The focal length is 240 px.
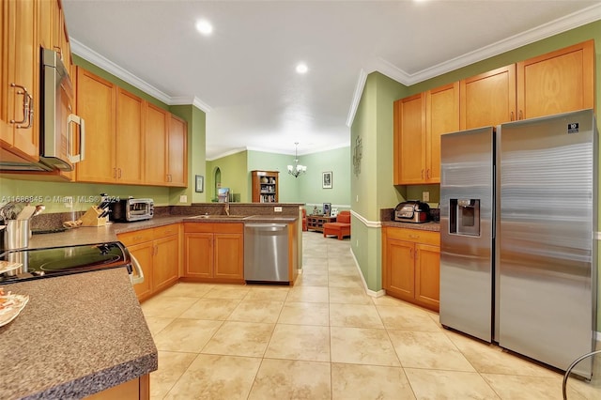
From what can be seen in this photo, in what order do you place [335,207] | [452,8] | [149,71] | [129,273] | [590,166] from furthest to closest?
[335,207], [149,71], [452,8], [590,166], [129,273]

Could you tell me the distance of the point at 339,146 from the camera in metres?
7.48

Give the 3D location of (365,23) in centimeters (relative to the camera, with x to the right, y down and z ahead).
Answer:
(58, -156, 214)

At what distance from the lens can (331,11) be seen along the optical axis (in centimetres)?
202

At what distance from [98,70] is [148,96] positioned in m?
0.71

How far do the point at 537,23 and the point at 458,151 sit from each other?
1.33 m

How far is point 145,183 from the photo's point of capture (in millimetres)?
3062

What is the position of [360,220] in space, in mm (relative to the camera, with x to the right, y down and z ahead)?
(890, 301, 3625)

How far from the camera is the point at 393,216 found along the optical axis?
3033mm

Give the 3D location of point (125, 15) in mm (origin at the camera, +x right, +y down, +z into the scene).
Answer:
(-1493, -1573, 2070)

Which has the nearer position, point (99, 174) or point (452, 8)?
point (452, 8)

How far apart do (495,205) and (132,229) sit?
3.31 metres

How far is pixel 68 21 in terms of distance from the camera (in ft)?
6.97

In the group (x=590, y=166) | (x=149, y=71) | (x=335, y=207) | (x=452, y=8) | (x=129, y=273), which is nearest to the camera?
(x=129, y=273)

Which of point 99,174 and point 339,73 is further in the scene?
point 339,73

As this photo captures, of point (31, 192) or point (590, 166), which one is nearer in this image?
point (590, 166)

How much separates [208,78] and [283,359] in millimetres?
3248

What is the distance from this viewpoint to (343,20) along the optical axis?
6.94 ft

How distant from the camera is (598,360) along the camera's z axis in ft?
3.74

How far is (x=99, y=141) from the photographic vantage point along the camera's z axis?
255cm

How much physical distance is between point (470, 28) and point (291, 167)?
6.11m

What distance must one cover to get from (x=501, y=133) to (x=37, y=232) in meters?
3.93

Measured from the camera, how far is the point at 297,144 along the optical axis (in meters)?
7.36
